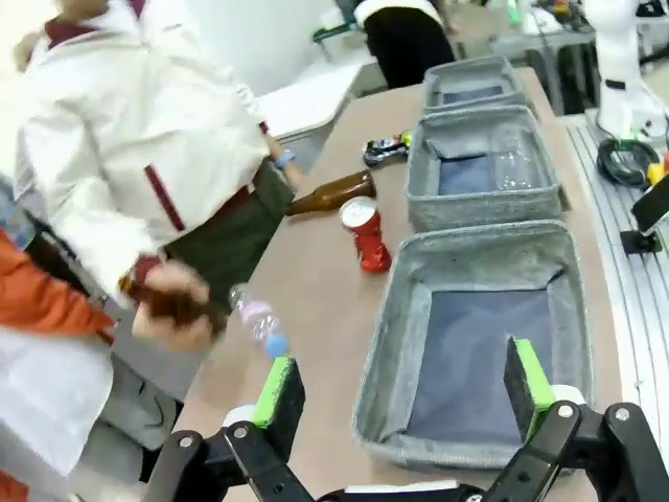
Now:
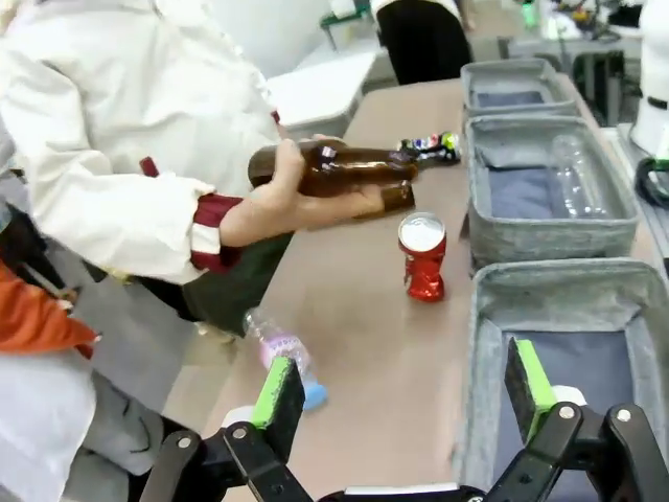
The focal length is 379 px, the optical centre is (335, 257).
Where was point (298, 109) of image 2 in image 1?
[291, 119]
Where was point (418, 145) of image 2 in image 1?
[382, 145]
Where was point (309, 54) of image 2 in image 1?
[308, 66]
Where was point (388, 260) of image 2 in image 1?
[349, 242]
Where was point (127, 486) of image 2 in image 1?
[141, 459]
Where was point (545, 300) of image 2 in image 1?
[470, 264]
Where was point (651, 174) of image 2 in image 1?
[613, 154]
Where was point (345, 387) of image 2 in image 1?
[306, 342]
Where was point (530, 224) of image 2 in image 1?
[448, 199]
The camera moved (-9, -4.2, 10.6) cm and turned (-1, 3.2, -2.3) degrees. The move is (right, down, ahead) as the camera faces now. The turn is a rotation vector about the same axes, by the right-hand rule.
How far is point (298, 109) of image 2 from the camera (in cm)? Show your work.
Match in image 1: (291, 119)
Lens distortion: too large to triangulate
Depth: about 118.9 cm
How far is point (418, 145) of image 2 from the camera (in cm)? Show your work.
Match in image 1: (382, 145)
Lens distortion: small
Corrected for the turn = (382, 145) rotated by (1, -3.2, 2.3) degrees = (365, 140)
Parallax in x = 365 - 418 = -53 px
Pixels from centre = 365 - 335 = 30 px
Depth = (focal length * move right - pixels from centre * move ahead) / parallax = (379 * (-9) - 30 * 10.6) / (-53) = (-3411 - 318) / (-53) = -3729 / (-53) = 70.4 cm
